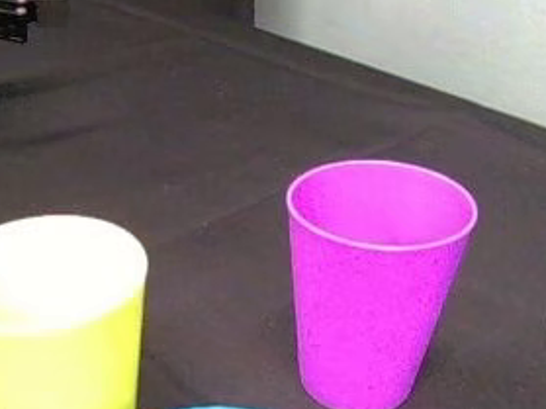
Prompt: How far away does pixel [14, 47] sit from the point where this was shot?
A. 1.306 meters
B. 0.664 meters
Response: B. 0.664 meters

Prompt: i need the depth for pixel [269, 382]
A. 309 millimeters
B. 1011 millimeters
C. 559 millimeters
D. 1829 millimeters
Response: A. 309 millimeters

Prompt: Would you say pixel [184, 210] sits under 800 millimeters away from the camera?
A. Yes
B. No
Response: A. Yes

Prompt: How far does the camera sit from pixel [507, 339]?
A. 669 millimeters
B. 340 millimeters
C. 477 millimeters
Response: B. 340 millimeters

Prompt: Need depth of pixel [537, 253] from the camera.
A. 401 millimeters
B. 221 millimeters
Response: A. 401 millimeters

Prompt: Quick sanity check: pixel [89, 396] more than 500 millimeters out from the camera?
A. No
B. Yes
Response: A. No

